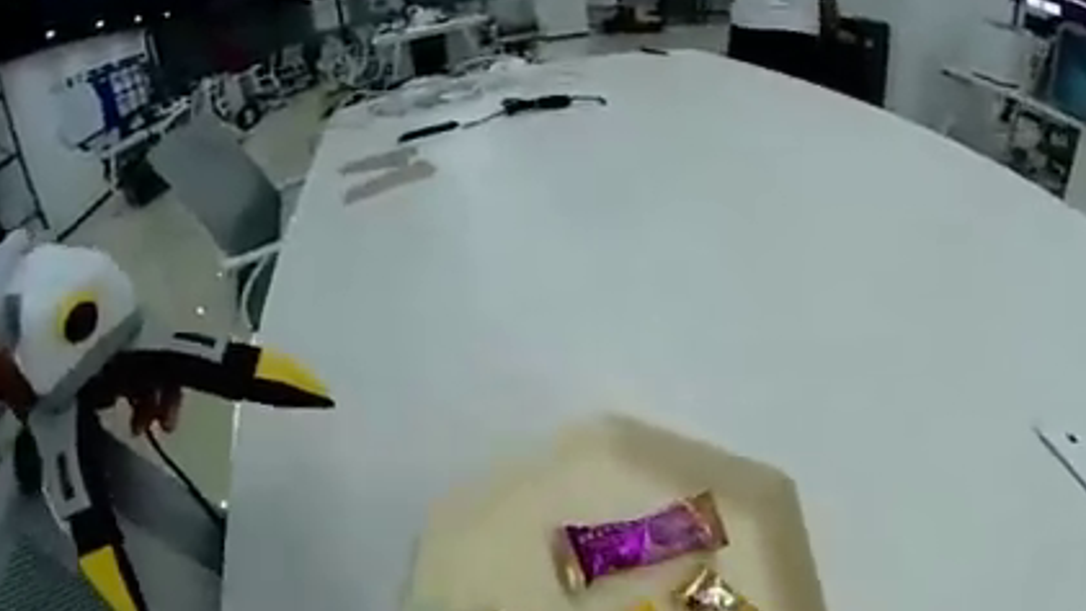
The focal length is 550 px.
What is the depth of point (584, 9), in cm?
526.7
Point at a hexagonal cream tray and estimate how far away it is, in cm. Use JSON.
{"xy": [610, 465], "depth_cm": 32.6}
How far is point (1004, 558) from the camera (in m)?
0.257
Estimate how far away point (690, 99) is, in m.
1.017
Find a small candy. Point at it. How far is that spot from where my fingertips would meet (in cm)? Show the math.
Where the fingertips would meet: at (651, 603), depth ≈ 12.8 cm
Small candy: at (679, 529), depth ≈ 27.5 cm
Forward = object depth − fingertip depth = 27.5 − 12.8 = 14.7 cm
Right of the fingertips ≈ 2.7 cm
Down from the fingertips ≈ 2.2 cm
Total distance = √(forward² + right² + down²) = √(14.7² + 2.7² + 2.2²) = 15.1 cm
